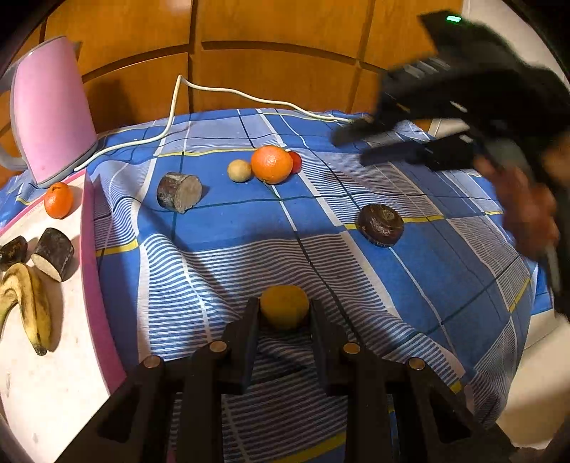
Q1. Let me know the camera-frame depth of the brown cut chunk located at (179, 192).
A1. 15.2 cm.

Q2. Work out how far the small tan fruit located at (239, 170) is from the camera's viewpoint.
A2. 19.7 cm.

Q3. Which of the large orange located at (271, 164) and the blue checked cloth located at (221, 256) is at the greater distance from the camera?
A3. The large orange.

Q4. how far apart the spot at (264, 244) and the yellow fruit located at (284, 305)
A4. 6.0 cm.

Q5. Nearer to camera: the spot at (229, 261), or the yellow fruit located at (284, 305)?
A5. The yellow fruit located at (284, 305).

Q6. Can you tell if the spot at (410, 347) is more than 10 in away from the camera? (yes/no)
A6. No.

